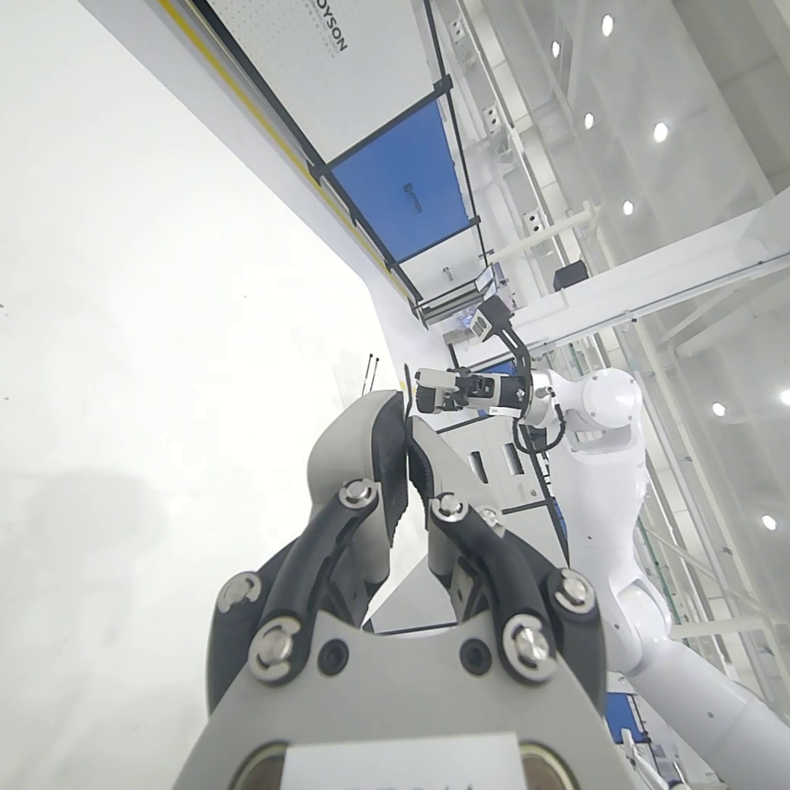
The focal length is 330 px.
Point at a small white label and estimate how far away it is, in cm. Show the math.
Pixel: (464, 761)
Edges: (285, 761), (520, 761)
Size in the image = 520 - 285 = 235 px
True size ≈ 3.3 cm
Depth = focal length × true size / size in the image = 330 × 3.3 / 235 = 4.6 cm
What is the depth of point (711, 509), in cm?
377.6
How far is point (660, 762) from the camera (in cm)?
120.5
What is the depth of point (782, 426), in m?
2.789
